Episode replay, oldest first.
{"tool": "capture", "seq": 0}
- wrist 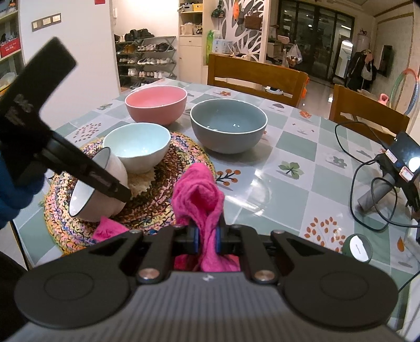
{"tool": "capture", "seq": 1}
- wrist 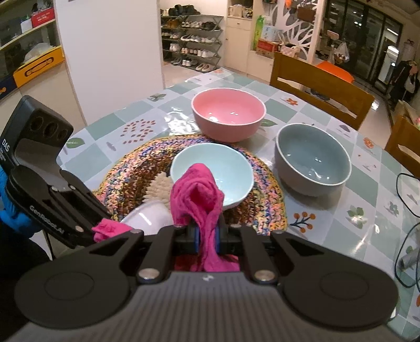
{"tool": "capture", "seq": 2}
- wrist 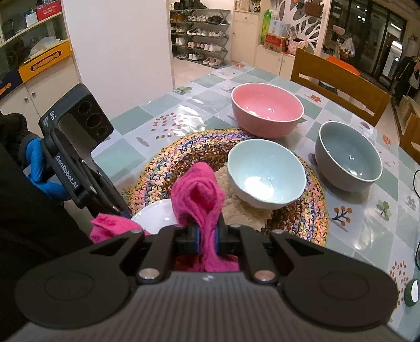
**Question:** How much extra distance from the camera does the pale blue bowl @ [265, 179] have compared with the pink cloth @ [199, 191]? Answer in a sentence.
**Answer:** The front-to-back separation from the pink cloth @ [199, 191] back to the pale blue bowl @ [265, 179] is 7.8 inches.

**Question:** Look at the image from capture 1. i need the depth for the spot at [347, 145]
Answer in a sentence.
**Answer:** Along the camera's viewing axis, the spot at [347, 145] is 17.5 inches out.

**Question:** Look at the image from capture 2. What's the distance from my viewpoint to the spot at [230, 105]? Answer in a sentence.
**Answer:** The camera is separated from the spot at [230, 105] by 19.4 inches.

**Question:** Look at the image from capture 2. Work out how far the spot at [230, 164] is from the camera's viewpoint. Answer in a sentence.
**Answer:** The spot at [230, 164] has a depth from the camera of 10.9 inches.

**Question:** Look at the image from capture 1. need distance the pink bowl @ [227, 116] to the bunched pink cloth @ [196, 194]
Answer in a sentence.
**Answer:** In the real scene, the pink bowl @ [227, 116] and the bunched pink cloth @ [196, 194] are separated by 14.3 inches, point to point.

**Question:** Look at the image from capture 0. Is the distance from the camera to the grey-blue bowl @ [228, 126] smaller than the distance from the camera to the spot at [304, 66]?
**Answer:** Yes

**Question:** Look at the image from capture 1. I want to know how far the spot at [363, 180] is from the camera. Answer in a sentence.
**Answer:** The spot at [363, 180] has a depth from the camera of 14.4 inches.

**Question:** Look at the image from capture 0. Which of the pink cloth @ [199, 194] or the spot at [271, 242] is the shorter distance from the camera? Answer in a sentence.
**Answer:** Weighing the pink cloth @ [199, 194] against the spot at [271, 242] for camera distance, the nearer is the spot at [271, 242].

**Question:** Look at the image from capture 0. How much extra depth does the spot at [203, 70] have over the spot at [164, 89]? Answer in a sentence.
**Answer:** Subtracting the depth of the spot at [164, 89] from that of the spot at [203, 70] gives 76.1 inches.

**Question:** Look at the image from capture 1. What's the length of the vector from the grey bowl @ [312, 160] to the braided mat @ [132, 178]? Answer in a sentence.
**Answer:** The real-world distance between the grey bowl @ [312, 160] and the braided mat @ [132, 178] is approximately 14.2 inches.

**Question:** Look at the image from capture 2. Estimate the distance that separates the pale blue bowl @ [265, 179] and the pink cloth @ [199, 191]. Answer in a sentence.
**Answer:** The direct distance between the pale blue bowl @ [265, 179] and the pink cloth @ [199, 191] works out to 8.7 inches.

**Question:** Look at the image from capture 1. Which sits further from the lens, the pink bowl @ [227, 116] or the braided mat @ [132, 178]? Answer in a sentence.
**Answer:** Comparing how far the braided mat @ [132, 178] and the pink bowl @ [227, 116] are from the camera, the farther is the pink bowl.

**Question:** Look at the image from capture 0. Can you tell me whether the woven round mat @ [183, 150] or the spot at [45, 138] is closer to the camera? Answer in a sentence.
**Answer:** Looking at the woven round mat @ [183, 150] and the spot at [45, 138], the camera sits closer to the spot at [45, 138].

